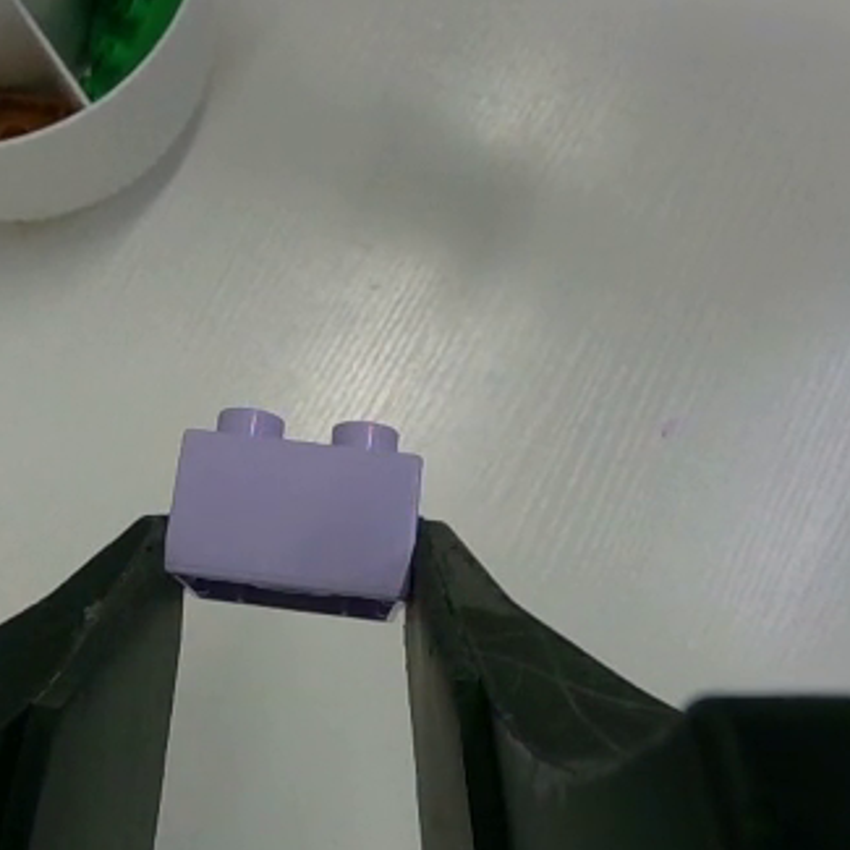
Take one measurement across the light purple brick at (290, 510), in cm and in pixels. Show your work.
Actual span ≈ 3.1 cm
Edge pixels: (173, 496), (417, 527)
Apparent span = sqrt((417 - 173)^2 + (527 - 496)^2) = 246 px
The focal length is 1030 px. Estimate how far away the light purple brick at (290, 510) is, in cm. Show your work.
Depth = focal length * actual span / apparent span = 1030 * 3.1 / 246 = 13.0 cm
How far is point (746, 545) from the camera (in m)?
0.382
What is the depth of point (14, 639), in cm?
9.8
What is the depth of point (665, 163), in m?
0.397
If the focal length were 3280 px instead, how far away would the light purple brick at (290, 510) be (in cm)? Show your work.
Depth = focal length * actual span / apparent span = 3280 * 3.1 / 246 = 41.3 cm
